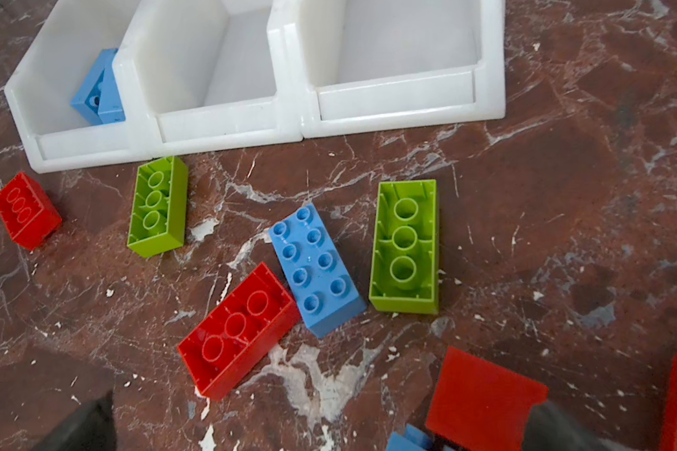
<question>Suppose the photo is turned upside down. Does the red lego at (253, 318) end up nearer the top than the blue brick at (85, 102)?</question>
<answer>Yes</answer>
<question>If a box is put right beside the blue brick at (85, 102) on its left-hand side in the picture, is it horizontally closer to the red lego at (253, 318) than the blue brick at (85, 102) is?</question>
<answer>No</answer>
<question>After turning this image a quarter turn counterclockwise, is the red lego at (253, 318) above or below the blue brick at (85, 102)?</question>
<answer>Above</answer>
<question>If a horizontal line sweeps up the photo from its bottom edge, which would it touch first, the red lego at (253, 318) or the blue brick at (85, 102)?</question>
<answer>The red lego</answer>
